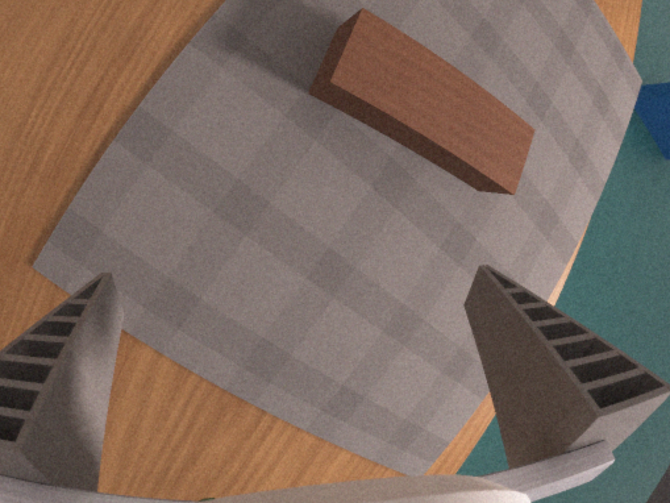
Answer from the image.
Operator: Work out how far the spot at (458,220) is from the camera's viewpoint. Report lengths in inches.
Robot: 8.9 inches
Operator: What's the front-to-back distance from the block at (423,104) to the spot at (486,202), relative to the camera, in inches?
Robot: 2.3 inches
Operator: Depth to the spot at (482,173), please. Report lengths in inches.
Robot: 7.5 inches
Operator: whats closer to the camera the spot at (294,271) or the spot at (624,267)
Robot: the spot at (294,271)
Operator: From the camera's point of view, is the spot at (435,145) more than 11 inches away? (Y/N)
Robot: N
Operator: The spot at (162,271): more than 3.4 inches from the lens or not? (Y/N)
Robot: Y
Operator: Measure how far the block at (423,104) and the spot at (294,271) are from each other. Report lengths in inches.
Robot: 3.7 inches
